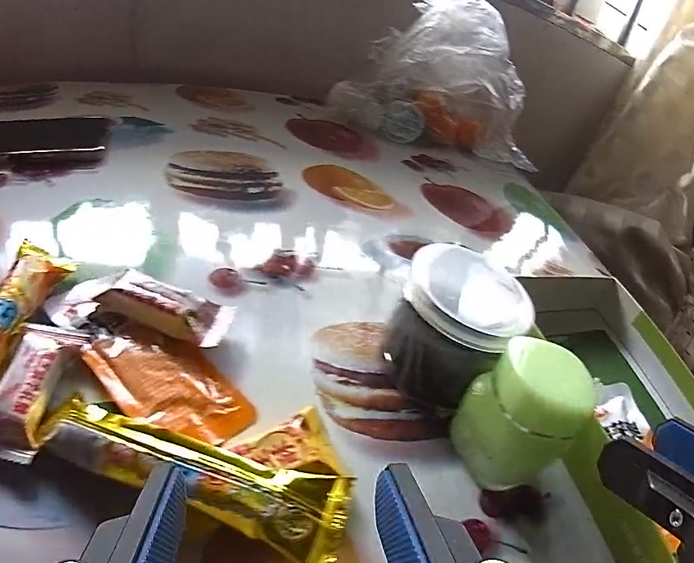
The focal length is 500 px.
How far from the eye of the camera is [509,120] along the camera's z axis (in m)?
0.517

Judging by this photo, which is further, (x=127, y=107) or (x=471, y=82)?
(x=471, y=82)

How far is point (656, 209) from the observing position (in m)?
0.712

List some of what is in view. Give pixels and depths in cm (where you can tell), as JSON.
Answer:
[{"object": "green jar", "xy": [526, 414], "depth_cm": 20.1}, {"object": "clear plastic bag", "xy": [450, 71]}, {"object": "lidded dark cup", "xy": [461, 325], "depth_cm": 22.7}, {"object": "phone", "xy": [18, 143], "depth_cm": 33.6}, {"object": "long gold bar", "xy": [197, 470]}, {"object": "orange pouch", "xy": [166, 380], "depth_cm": 21.5}]

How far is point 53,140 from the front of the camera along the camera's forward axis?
35.0 cm

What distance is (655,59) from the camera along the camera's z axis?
674mm

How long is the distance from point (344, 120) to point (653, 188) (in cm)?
55.3

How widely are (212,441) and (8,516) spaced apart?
9.5 centimetres

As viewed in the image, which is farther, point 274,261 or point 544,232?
point 544,232

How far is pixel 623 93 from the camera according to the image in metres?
0.731

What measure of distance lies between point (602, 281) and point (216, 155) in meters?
0.333

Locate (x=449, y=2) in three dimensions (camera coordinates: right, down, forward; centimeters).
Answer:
(11.7, -29.6, 46.7)

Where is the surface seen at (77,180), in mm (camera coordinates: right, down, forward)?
(-195, -80, 328)

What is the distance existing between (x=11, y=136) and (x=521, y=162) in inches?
20.37

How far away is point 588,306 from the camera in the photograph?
38.3 centimetres

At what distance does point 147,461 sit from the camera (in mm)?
159

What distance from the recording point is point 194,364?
0.764 ft

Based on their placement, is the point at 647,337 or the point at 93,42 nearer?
the point at 647,337
